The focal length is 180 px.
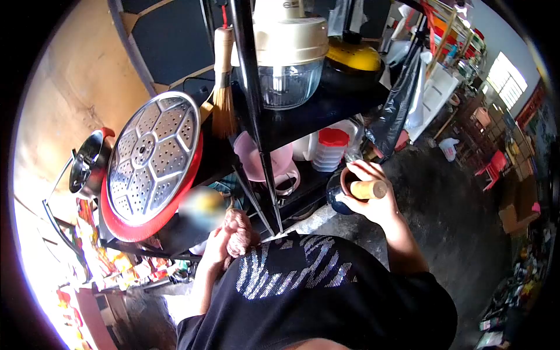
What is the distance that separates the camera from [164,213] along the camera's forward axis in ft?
0.78

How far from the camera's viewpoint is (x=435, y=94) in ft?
3.98

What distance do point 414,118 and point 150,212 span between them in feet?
2.36

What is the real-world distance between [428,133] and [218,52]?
7.945 feet

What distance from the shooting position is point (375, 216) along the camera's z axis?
0.32 metres

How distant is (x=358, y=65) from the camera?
1.178 ft

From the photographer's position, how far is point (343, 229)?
144.5cm

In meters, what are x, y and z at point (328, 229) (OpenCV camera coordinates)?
(0.330, 0.408, 1.428)

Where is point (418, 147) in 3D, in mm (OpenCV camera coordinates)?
(1626, -412, 1784)

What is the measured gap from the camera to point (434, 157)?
5.826ft

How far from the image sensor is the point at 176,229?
64.2 cm

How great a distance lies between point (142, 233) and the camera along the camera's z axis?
0.22 meters

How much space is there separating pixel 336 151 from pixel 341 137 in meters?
0.07

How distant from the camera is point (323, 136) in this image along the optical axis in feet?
2.05

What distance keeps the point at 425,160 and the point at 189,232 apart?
242.7 cm

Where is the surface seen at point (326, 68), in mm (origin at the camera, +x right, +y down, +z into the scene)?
(94, -283, 385)
